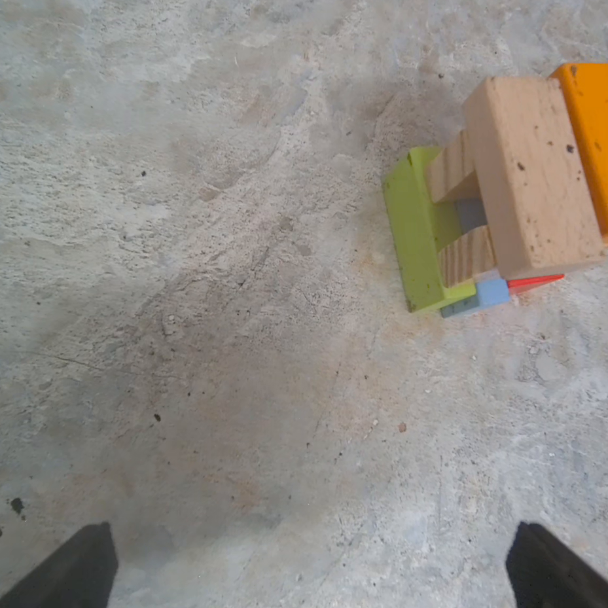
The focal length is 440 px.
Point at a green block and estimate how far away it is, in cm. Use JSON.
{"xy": [423, 222], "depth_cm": 17.8}
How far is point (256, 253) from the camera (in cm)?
18.6
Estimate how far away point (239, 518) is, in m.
0.16
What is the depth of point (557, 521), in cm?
19.5
